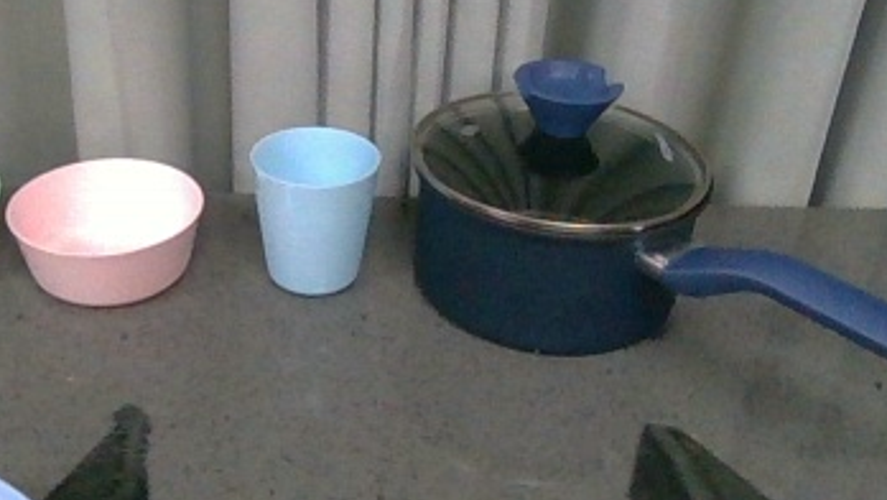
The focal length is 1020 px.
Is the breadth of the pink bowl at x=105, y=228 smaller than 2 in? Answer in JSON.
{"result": false}
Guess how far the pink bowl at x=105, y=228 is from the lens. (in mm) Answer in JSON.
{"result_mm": 662}
